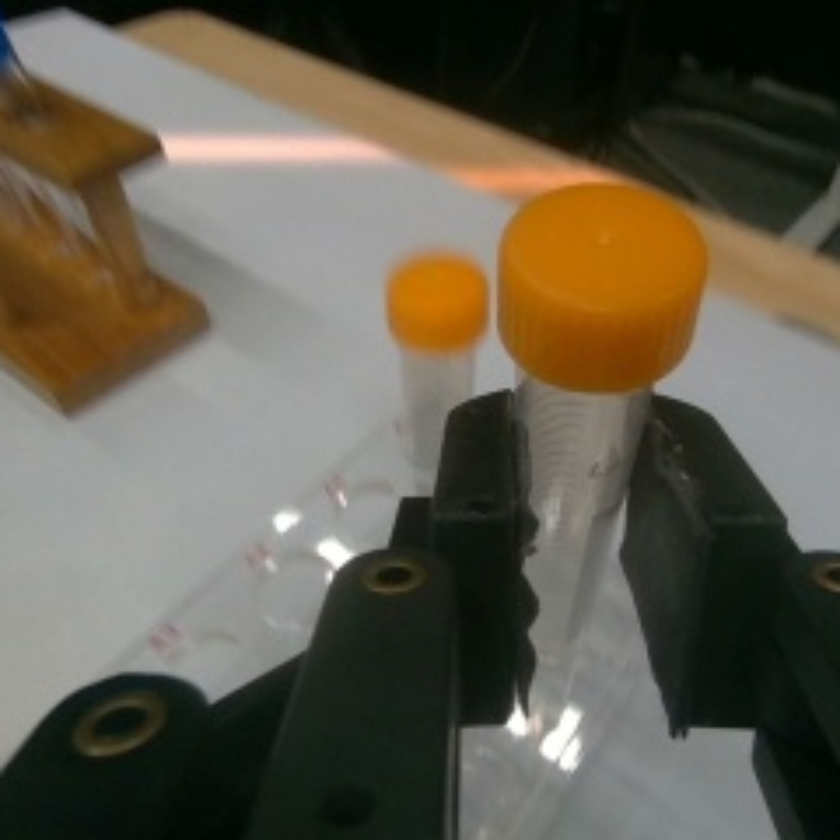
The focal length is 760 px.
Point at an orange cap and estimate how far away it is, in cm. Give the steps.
Pixel: (600, 239)
Edge pixels: (602, 183), (602, 390)
Size in pixels = 390 - 183 = 207 px
Physical size: about 1.8 cm
Distance from the camera = focal length * physical size / size in pixels = 760 * 1.8 / 207 = 6.6 cm
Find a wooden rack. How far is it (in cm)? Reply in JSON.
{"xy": [1, 208], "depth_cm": 33.6}
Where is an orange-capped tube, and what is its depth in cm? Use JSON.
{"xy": [435, 281], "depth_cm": 15.1}
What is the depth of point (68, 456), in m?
0.267
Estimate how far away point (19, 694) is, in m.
0.209
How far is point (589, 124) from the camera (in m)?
1.682
